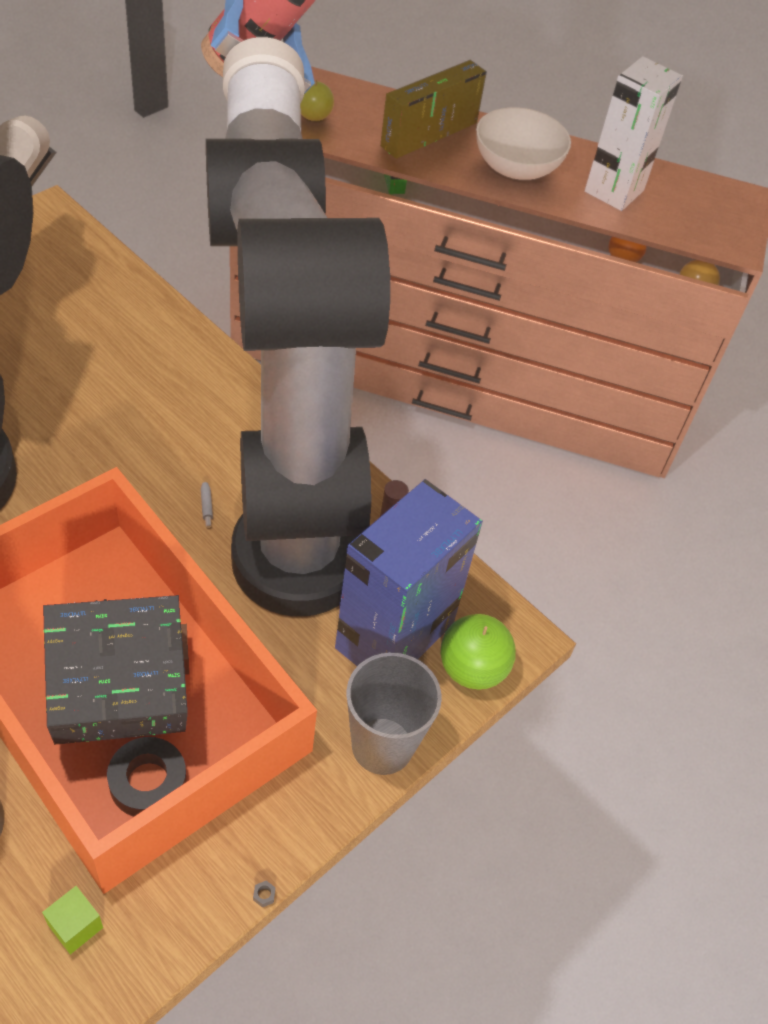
what depth is the spot at pixel [244, 298] at
A: 80 centimetres B: 38 centimetres

A

Not the pixel distance, the real one: how far is the box @ [406, 576] from the block @ [73, 919]?
A: 18 centimetres B: 9 centimetres C: 35 centimetres D: 70 centimetres

C

What's the range from the camera to the spot at pixel [64, 586]?
A: 103 centimetres B: 275 centimetres C: 169 centimetres

A

how much behind the box @ [406, 576] is the plug @ [206, 504]
A: 4 centimetres B: 10 centimetres C: 21 centimetres

C

How far does the camera sit from the block @ [73, 919]?
A: 57 centimetres B: 84 centimetres C: 38 centimetres

B

Say which is nearer to the lens: the spot at pixel [265, 444] or the spot at pixel [189, 71].
A: the spot at pixel [265, 444] B: the spot at pixel [189, 71]

A

The spot at pixel [454, 4] is how far from the camera?
A: 74 centimetres B: 312 centimetres C: 642 centimetres D: 152 centimetres

B

Tell me if the spot at pixel [5, 490] is beyond 44 centimetres from the camera.
A: Yes B: No

A

